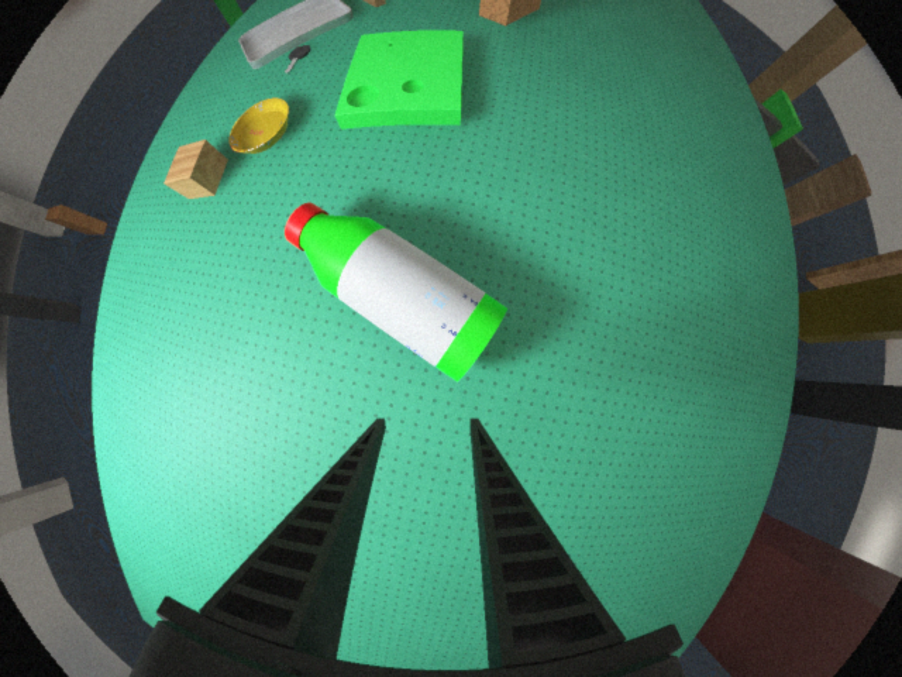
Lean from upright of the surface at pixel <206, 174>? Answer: approx. 0 degrees
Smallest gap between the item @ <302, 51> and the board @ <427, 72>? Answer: approx. 66 mm
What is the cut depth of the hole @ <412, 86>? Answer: approx. 6 mm
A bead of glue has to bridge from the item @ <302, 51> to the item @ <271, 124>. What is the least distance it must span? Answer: approx. 55 mm
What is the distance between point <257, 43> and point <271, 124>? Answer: approx. 192 mm
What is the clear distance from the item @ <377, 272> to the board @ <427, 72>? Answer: approx. 87 mm
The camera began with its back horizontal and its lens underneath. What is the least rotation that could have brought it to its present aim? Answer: approx. 2 degrees
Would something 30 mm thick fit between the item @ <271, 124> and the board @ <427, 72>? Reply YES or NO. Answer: YES
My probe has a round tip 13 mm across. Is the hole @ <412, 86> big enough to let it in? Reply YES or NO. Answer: YES
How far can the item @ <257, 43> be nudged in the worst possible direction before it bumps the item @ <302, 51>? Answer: approx. 8 mm
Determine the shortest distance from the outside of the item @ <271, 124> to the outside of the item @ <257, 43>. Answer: approx. 93 mm
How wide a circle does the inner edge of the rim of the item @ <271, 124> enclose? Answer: approx. 60 mm
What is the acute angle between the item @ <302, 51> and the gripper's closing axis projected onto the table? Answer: approx. 81 degrees
